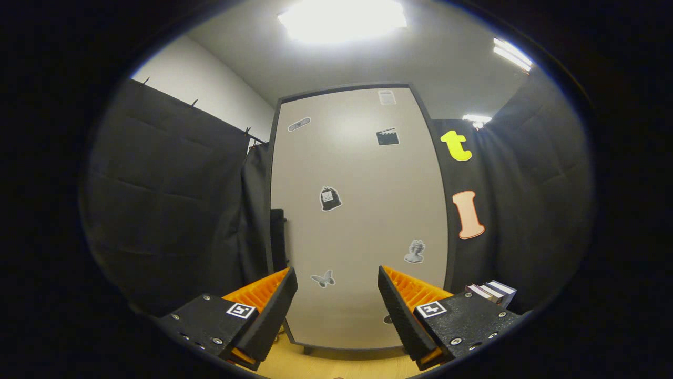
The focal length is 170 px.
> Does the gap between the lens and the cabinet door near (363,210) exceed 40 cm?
No.
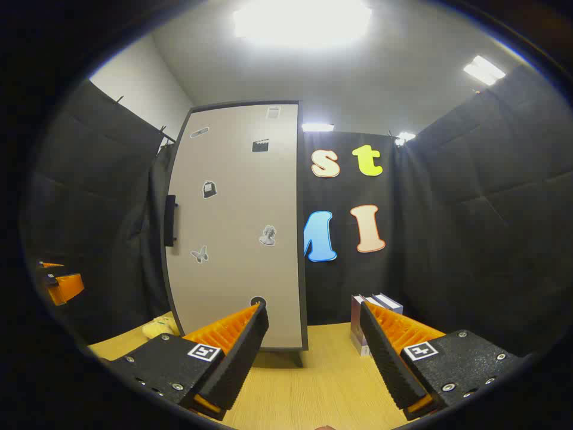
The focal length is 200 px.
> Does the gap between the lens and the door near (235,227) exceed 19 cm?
Yes.
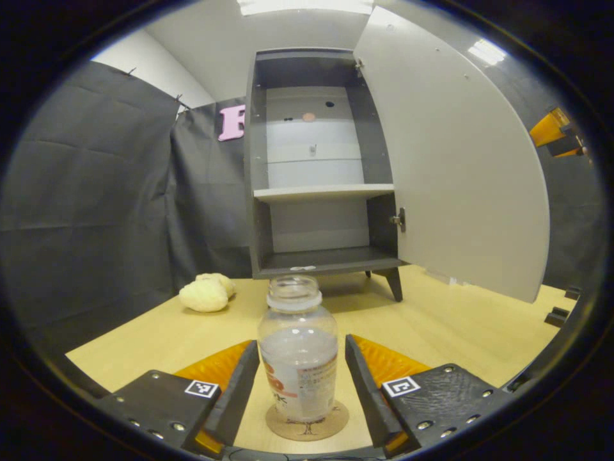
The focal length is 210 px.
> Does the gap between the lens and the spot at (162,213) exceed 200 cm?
No.
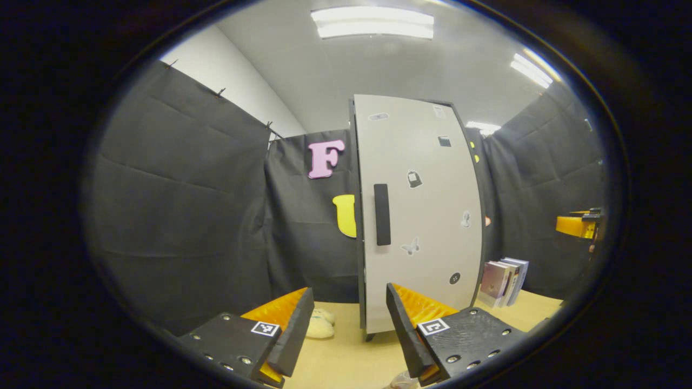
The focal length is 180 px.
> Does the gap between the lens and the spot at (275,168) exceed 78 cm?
Yes.
